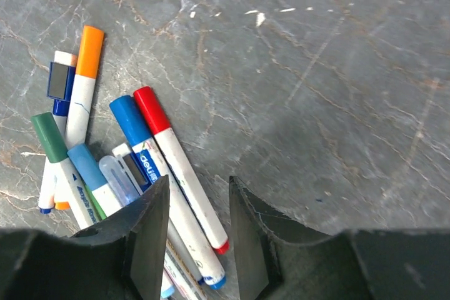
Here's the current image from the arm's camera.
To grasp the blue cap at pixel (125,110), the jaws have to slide left.
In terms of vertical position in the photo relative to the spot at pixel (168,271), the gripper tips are further up.
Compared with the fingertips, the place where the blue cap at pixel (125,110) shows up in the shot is higher.
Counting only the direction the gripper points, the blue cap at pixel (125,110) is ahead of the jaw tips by 4 cm.
